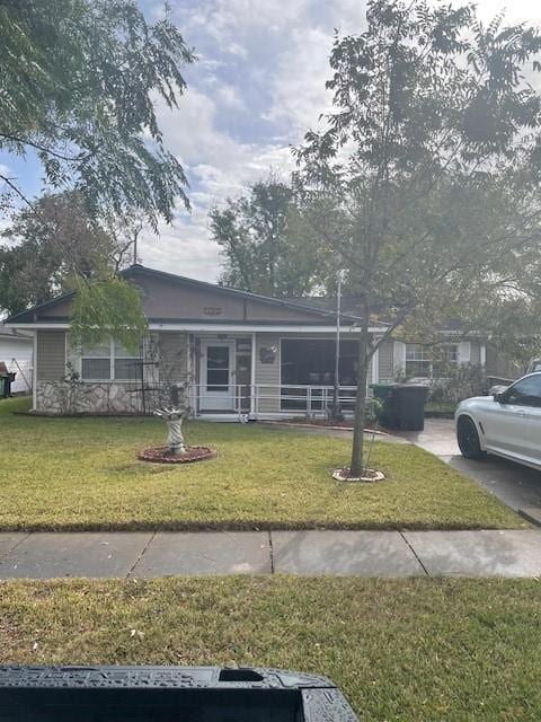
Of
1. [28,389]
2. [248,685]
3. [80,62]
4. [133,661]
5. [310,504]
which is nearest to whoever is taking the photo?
[248,685]

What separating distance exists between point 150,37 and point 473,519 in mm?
5469

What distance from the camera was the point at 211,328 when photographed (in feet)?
49.2

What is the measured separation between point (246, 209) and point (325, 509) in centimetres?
3526

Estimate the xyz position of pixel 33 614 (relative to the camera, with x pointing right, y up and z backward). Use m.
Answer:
(-1.62, -1.73, -3.60)

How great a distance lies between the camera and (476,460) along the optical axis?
9.22m

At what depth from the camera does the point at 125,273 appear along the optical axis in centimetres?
1527

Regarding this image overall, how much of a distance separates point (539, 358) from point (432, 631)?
277 inches

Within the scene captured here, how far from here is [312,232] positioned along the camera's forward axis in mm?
7461

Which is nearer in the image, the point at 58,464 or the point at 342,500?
the point at 342,500

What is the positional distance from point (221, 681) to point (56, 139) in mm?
3998

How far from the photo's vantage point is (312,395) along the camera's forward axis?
55.7ft

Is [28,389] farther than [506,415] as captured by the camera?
Yes

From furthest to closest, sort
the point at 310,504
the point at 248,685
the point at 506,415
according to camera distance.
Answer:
the point at 506,415 > the point at 310,504 > the point at 248,685

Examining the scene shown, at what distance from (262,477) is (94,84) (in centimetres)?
527

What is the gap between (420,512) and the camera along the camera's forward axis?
588 centimetres

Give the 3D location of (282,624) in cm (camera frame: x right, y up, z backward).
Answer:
(8, -174, -348)

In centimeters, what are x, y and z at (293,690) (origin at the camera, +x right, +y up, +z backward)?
(7, -105, -168)

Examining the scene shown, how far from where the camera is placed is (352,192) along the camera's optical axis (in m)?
7.32

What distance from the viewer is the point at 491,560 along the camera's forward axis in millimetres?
4703

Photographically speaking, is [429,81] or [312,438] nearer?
[429,81]

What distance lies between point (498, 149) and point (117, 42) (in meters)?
5.05

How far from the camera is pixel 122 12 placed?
3.86 m
